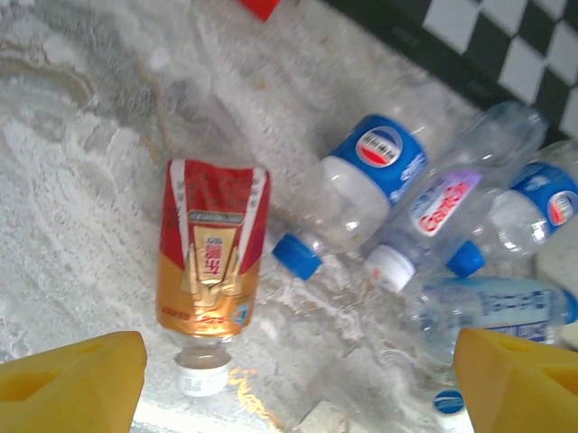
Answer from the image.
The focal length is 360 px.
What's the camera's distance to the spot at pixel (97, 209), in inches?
8.4 inches
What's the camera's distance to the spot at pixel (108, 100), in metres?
0.213 metres
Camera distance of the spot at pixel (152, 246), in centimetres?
22.4 centimetres
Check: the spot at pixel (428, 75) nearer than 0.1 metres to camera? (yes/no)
no
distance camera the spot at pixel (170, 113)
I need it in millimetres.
226 millimetres
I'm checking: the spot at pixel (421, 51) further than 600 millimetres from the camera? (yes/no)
no
